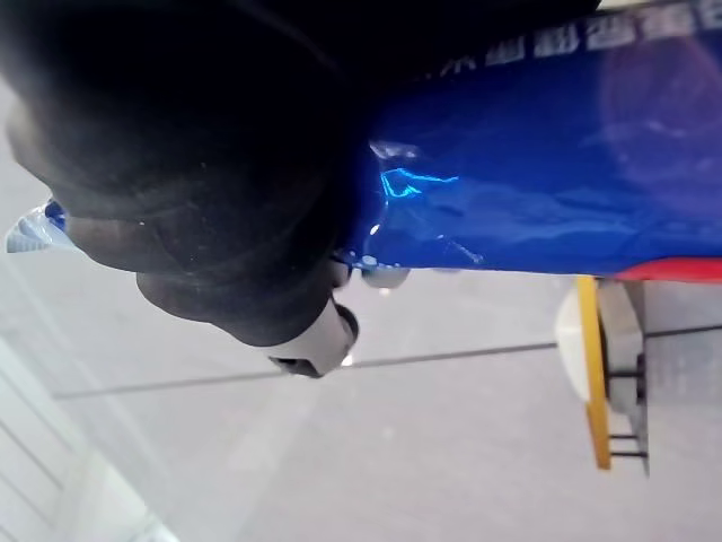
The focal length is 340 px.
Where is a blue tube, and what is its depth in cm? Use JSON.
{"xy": [540, 181], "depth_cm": 6.3}
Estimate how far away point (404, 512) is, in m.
0.834
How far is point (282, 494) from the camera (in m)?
1.005
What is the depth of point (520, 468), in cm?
63.5
